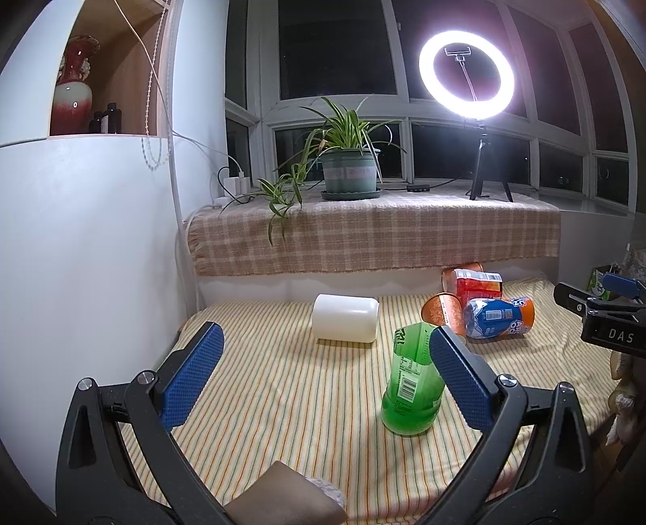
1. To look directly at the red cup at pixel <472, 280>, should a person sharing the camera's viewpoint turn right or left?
Right
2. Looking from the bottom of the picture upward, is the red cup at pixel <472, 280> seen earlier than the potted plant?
Yes
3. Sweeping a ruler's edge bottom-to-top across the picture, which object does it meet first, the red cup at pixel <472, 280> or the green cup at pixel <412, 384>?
The green cup
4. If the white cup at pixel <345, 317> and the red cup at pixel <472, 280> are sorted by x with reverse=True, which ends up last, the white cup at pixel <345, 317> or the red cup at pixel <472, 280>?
The white cup
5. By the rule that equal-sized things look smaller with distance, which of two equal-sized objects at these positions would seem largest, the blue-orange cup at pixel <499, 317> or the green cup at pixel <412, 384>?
The green cup
